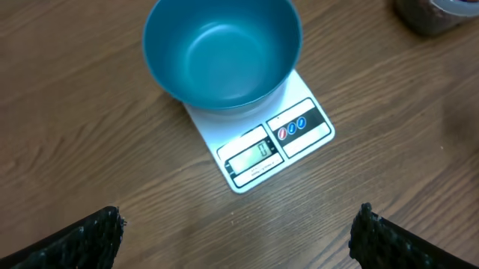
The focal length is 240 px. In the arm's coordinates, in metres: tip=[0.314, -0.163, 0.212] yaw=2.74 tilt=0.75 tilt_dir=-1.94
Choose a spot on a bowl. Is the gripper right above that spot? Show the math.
Bowl: at (222, 52)
Going straight down, the gripper lands at: (243, 211)
Error right in the image ≈ -0.027 m
Error up in the image ≈ 0.200 m
Image right, in the arm's axes = (cos(yaw), sin(yaw)) = (cos(2.74), sin(2.74)) = (-0.920, 0.391)
Image up, in the arm's axes = (-sin(yaw), cos(yaw)) = (-0.391, -0.920)
Move = error right × image right + error up × image up = -0.027 × (-0.920, 0.391) + 0.200 × (-0.391, -0.920) = (-0.053, -0.195) m
Goal = tip + move = (0.314, -0.163) + (-0.053, -0.195) = (0.261, -0.358) m
Distance to move = √((-0.053)² + (-0.195)²) = 0.202 m
Lined up (within 0.02 m)? 0.202 ≥ 0.02, so no
